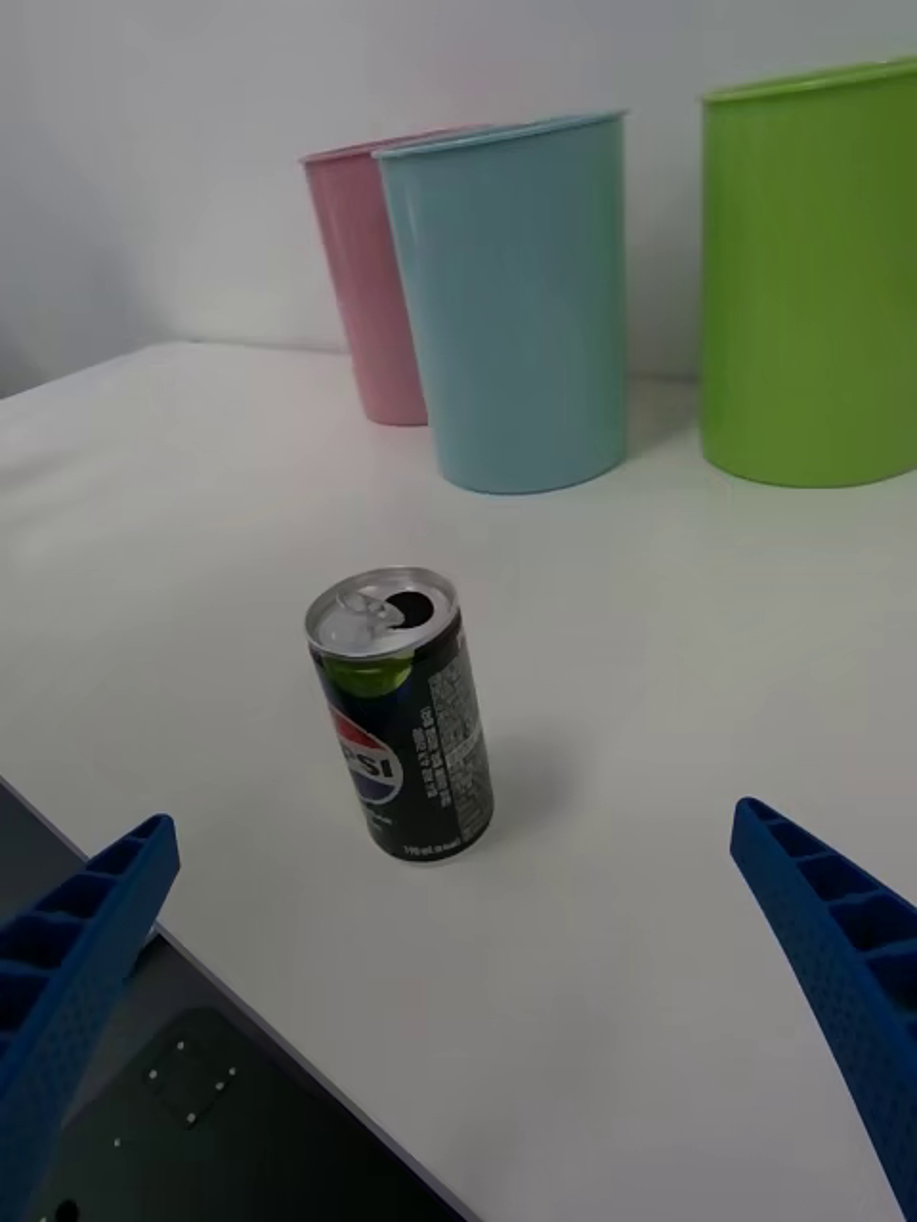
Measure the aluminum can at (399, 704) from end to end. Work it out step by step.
Physical span ≈ 11.2 cm
Opposite edges: (372, 570), (431, 862)
Span in pixels = √((431 - 372)² + (862 - 570)²) = 298 px
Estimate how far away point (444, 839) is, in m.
0.28
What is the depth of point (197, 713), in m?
0.38
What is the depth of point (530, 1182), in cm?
19.6
